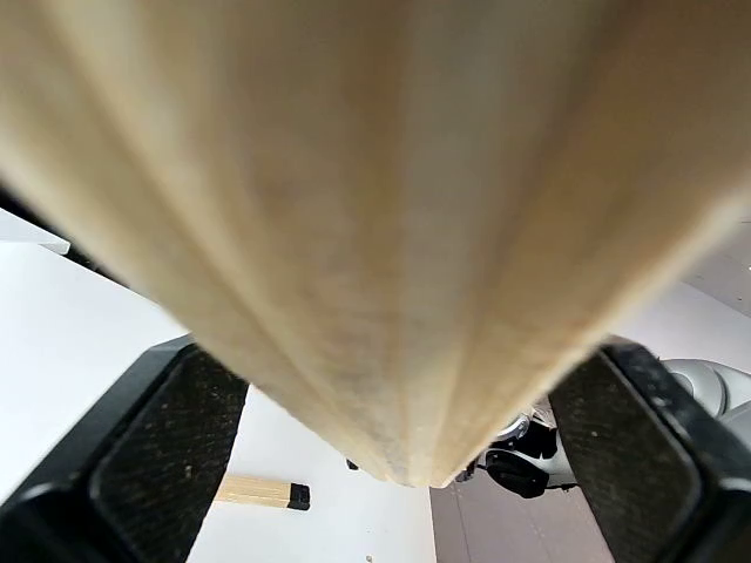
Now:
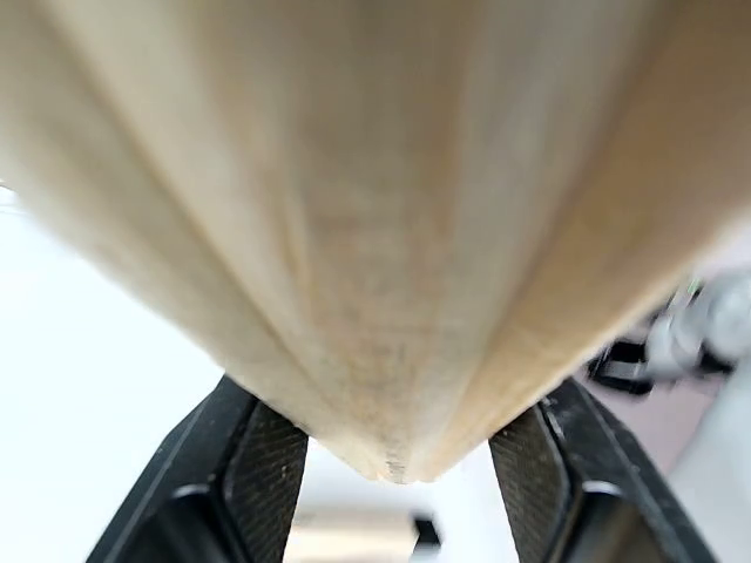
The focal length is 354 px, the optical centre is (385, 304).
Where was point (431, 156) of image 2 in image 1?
out of view
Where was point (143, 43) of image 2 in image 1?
out of view
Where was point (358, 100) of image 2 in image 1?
out of view
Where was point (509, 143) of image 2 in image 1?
out of view
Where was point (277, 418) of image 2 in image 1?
on the gripper
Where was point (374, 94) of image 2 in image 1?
out of view
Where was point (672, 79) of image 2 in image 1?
out of view
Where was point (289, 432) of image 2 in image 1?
on the gripper
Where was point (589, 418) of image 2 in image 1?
on the gripper
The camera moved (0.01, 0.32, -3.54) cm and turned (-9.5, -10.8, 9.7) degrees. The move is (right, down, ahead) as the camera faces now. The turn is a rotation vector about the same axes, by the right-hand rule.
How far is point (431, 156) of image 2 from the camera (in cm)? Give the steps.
Same point in image 1: out of view, so can't triangulate
Estimated depth ≈ 3.8 cm
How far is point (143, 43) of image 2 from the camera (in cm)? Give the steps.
Same point in image 1: out of view, so can't triangulate
Estimated depth ≈ 3.4 cm
